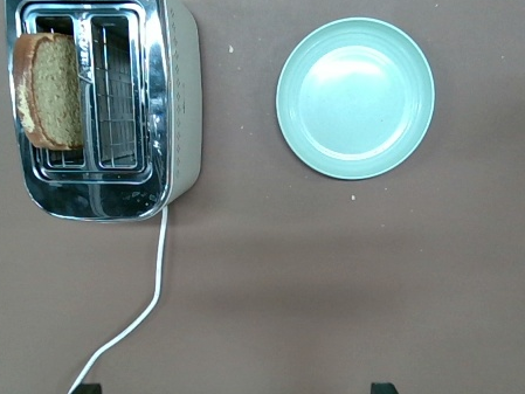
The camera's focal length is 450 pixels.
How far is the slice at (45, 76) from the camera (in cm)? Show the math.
True size ≈ 10.1 cm
Endpoints: (42, 32), (52, 149)
Size in pixels = √((52 - 42)² + (149 - 32)²) = 117 px
Depth = focal length · true size / size in pixels = 450 · 10.1 / 117 = 38.8 cm
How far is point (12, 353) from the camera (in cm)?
69.7
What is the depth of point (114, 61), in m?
0.456
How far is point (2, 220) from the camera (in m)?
0.648
